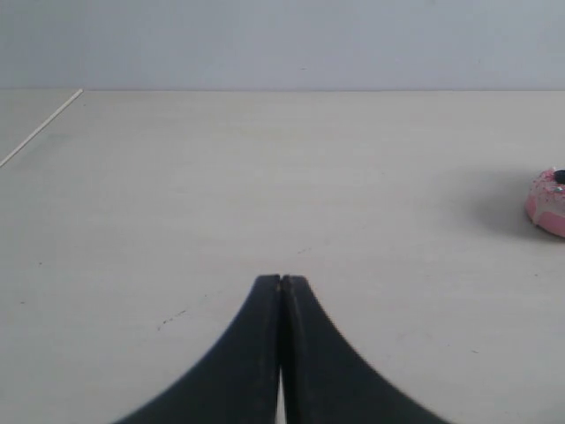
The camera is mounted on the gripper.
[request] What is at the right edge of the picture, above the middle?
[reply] It's a rounded pink object with a speckled top and something dark on it, partly cut off by the edge of the photo.
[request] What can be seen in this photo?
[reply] There's a pale, marked surface, a light grey wall behind it, a partly visible pink object and the dark pointed fingers of a gripper.
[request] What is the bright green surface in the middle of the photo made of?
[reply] The surface isn't bright green; it's a pale greyish beige, and its material isn't clear from the photo.
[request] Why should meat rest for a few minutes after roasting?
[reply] Resting helps the meat keep more of its juices when it's cut.
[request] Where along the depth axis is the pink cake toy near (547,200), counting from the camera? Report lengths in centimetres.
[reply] 36.3 cm.
